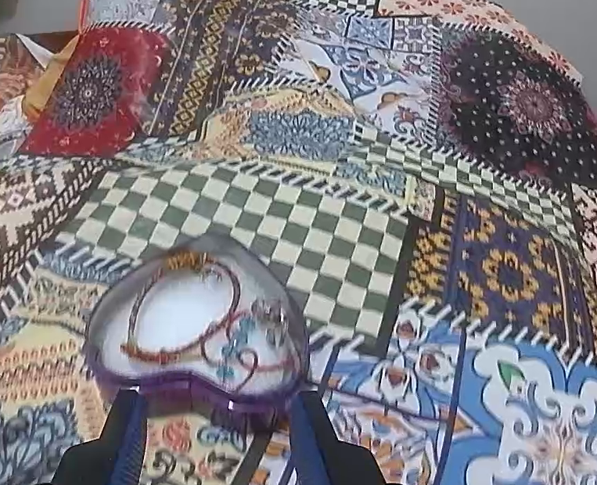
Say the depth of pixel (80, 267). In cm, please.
27.0cm
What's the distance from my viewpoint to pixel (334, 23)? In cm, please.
67.6cm
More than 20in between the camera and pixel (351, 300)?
no
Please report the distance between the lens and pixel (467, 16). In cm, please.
64.6cm
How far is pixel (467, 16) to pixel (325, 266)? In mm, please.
566mm
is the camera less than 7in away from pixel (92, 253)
no
